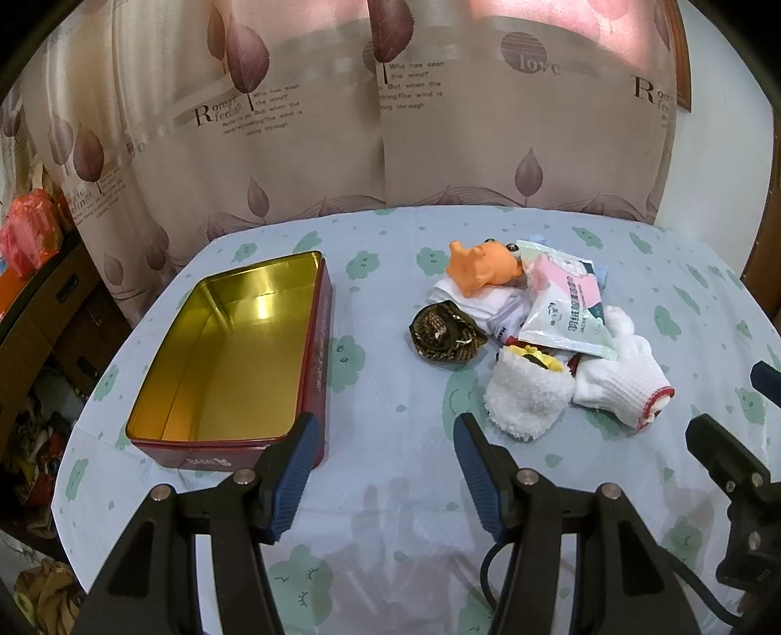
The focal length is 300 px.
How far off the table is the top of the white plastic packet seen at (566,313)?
About 6.0 cm
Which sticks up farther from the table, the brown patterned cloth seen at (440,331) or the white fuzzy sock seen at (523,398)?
The white fuzzy sock
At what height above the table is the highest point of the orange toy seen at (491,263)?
About 6.5 cm
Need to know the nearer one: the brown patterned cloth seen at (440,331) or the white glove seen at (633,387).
The white glove
